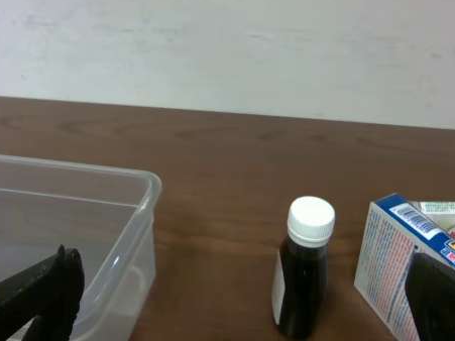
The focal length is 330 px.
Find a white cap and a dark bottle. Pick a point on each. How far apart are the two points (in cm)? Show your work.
White cap: at (311, 216), depth ≈ 20.4 cm
Dark bottle: at (302, 259), depth ≈ 21.1 cm
Offset in the image plane ≈ 3.0 cm
Depth offset = 21.1 - 20.4 = 0.7 cm
Total distance = √(offset in the image plane² + depth offset²) = √(3.0² + 0.7²) = 3.1 cm
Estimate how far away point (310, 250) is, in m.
0.207
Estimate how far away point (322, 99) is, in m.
0.590
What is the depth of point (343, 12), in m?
0.516
